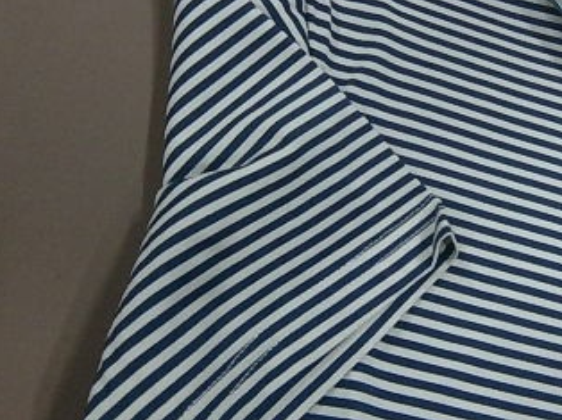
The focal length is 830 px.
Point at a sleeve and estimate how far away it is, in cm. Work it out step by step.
Pixel: (292, 238)
Opposite edges: (149, 227), (429, 284)
Size in the image = √((429 - 149)² + (284 - 227)²) = 286 px
True size ≈ 10.2 cm
Distance from the camera = focal length × true size / size in the image = 830 × 10.2 / 286 = 29.6 cm
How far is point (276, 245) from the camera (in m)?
0.287
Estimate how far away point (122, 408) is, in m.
0.251
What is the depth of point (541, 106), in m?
0.354
